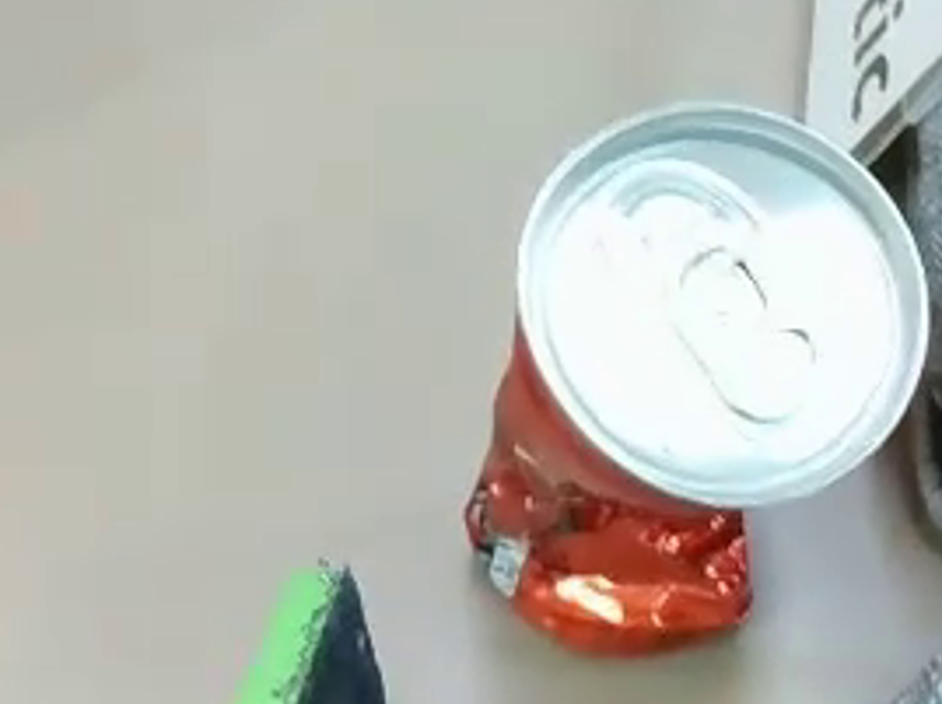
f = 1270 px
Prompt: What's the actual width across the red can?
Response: ~0.047m

